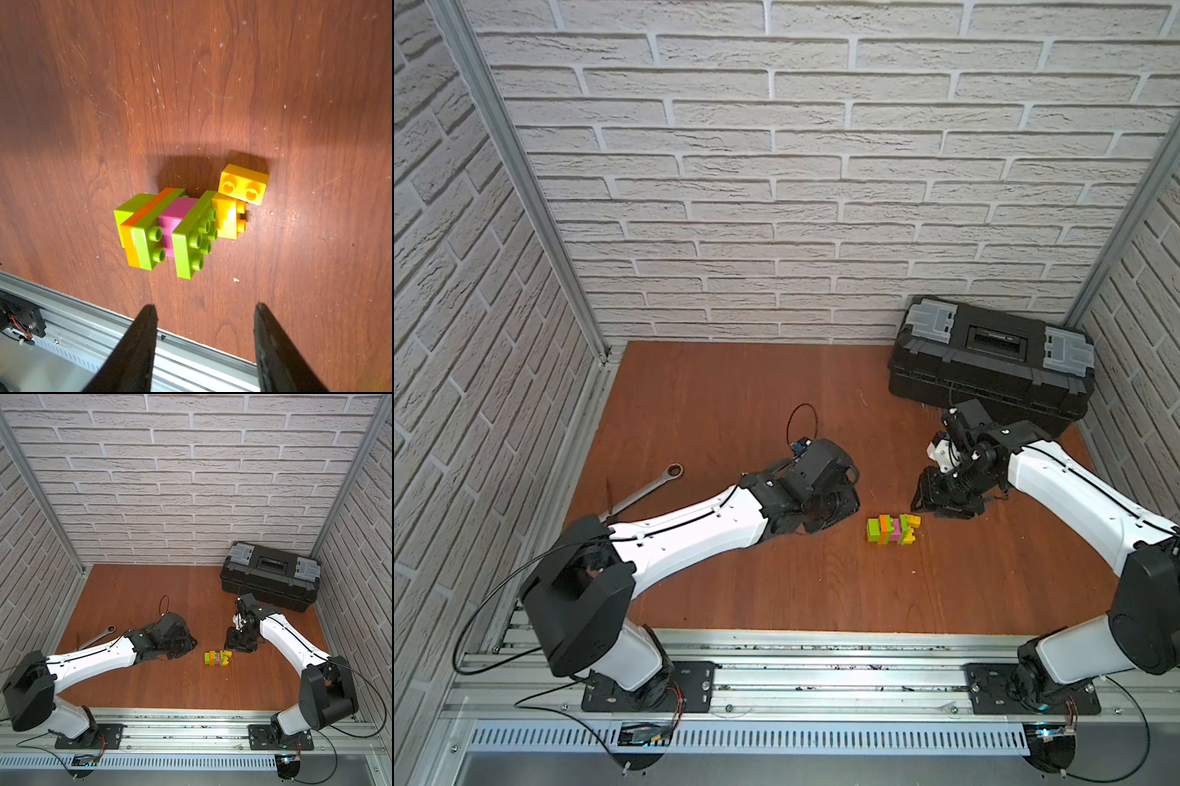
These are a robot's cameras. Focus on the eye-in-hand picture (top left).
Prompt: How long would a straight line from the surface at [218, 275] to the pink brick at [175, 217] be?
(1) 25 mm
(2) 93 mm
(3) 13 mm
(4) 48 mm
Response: 2

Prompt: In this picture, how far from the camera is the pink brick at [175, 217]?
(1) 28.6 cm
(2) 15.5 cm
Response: 2

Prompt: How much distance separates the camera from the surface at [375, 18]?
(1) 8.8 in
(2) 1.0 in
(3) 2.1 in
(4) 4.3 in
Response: 4

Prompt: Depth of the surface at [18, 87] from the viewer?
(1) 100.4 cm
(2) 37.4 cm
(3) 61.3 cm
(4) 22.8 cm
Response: 4

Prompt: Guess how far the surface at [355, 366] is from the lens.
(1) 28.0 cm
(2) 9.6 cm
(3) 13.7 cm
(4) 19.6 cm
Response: 4

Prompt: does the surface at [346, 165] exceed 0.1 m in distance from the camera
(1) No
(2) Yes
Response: 2

